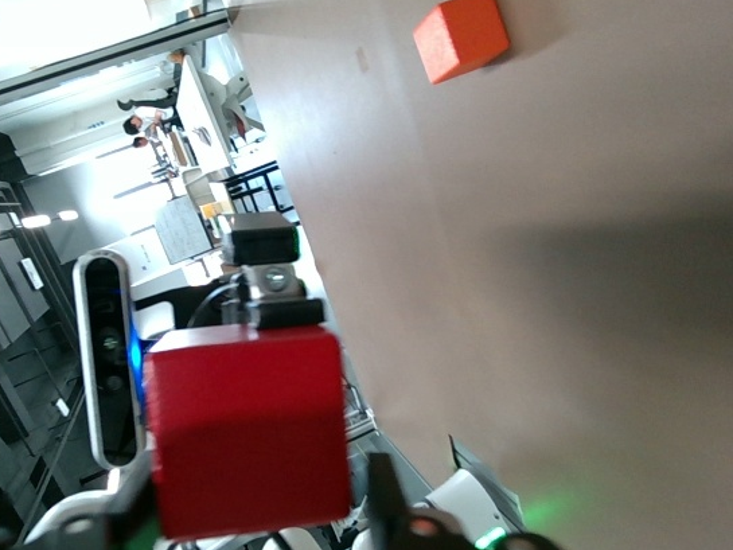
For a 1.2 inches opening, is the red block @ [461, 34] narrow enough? no
